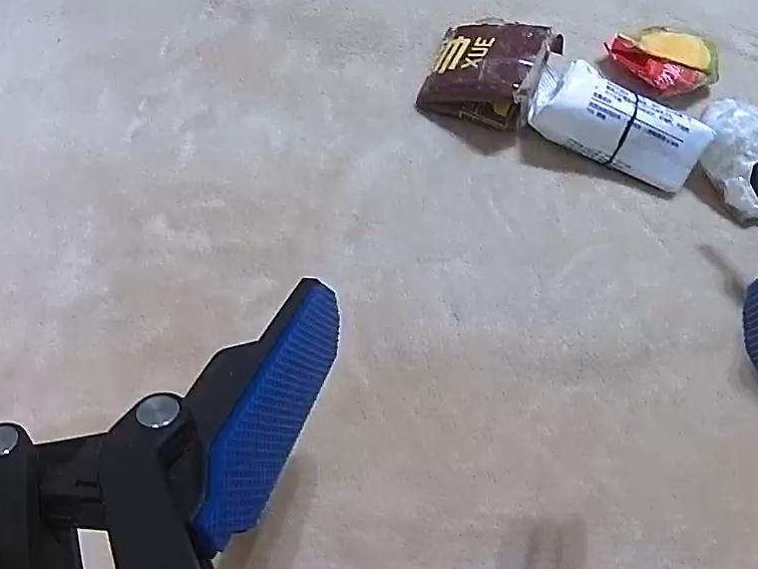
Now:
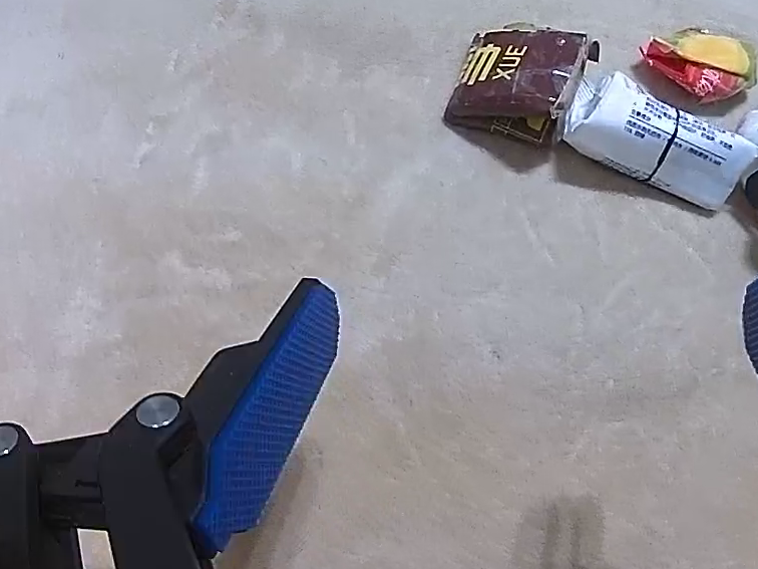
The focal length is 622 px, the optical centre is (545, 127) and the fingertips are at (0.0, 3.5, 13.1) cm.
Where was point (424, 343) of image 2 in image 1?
[389, 304]
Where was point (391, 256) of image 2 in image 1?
[362, 225]
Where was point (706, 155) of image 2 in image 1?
[664, 136]
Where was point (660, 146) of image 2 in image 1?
[620, 128]
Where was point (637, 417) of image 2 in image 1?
[590, 382]
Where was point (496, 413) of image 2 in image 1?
[456, 371]
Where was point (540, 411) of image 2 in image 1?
[498, 372]
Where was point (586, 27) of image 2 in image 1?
[553, 23]
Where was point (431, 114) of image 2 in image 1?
[405, 100]
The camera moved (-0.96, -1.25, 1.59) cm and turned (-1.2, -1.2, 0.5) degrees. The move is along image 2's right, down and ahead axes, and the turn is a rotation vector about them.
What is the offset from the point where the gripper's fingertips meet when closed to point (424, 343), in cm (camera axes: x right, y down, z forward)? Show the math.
In image 1: (389, 304)
Lens distortion: small
Corrected for the turn = (389, 304) rotated by (1.2, 1.2, -0.5) degrees = (405, 290)
Disparity in y = 290 − 343 = -53 px
Pixels from centre = 290 − 127 = 163 px
Depth = (focal length × move down − pixels from centre × move ahead) / disparity = (622 × (-1.25) − 163 × 1.59) / (-53) = (-777.5 − 259.17) / (-53) = -1036.67 / (-53) = 19.6 cm
Right of the camera ≈ -4.0 cm
Down from the camera ≈ 7.2 cm
Offset = (right, down, depth) − fingertips = (-4.0, 7.2, 19.6) − (0.0, 3.5, 13.1) = (-4.0, 3.7, 6.5) cm
Between the fingers? no
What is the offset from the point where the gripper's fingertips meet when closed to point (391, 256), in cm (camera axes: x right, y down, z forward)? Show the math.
In image 1: (362, 225)
Lens distortion: small
Corrected for the turn = (362, 225) rotated by (1.2, 1.2, -0.5) degrees = (377, 213)
Disparity in y = 213 − 256 = -43 px
Pixels from centre = 213 − 127 = 86 px
Depth = (focal length × move down − pixels from centre × move ahead) / disparity = (622 × (-1.25) − 86 × 1.59) / (-43) = (-777.5 − 136.74) / (-43) = -914.24 / (-43) = 21.3 cm
Right of the camera ≈ -5.5 cm
Down from the camera ≈ 4.6 cm
Offset = (right, down, depth) − fingertips = (-5.5, 4.6, 21.3) − (0.0, 3.5, 13.1) = (-5.5, 1.1, 8.2) cm
Between the fingers? no
